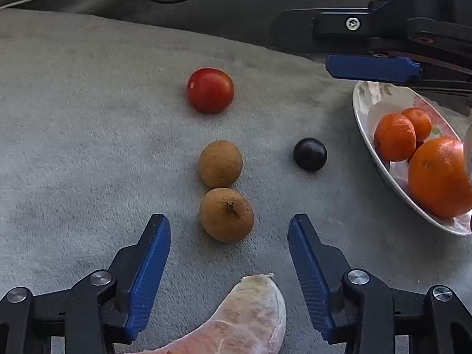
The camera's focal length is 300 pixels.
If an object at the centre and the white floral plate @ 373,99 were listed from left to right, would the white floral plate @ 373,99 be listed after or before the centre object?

after

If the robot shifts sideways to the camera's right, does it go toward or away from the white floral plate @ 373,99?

toward

